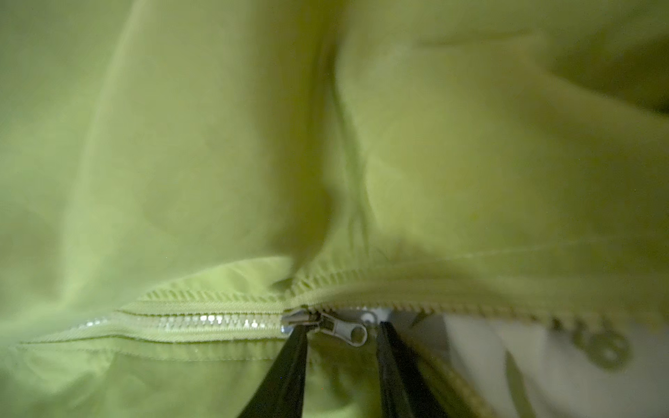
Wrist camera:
remaining end effector advance to the zipper teeth at (203, 322): 8 millimeters
required lateral move for the zipper teeth at (203, 322): left
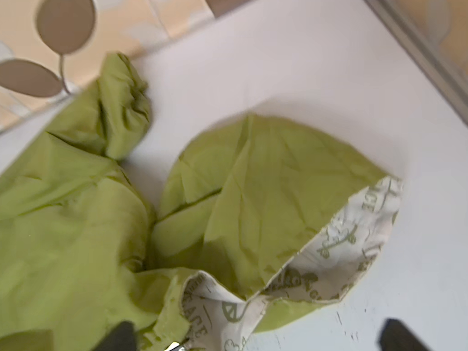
remaining end effector advance to the hood at (265, 192): 188 millimeters
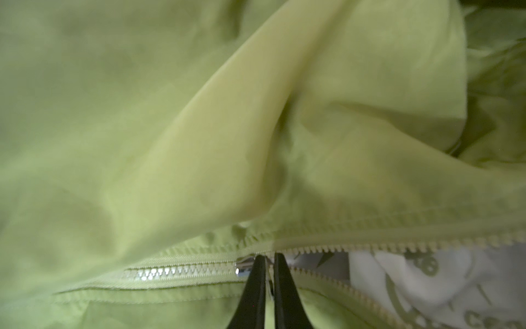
remaining end effector advance to the zipper teeth at (185, 272): 5 millimeters
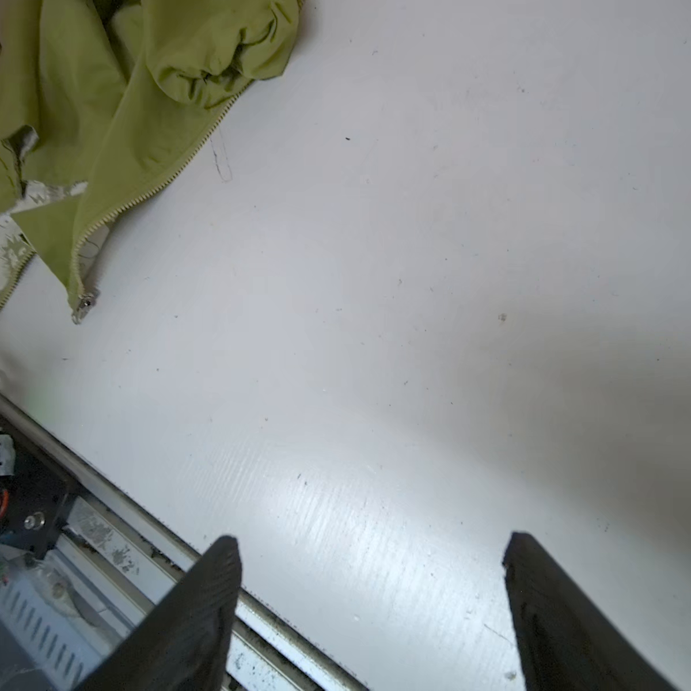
remaining end effector advance to the pale toothed zipper at (141, 198): 330 millimeters
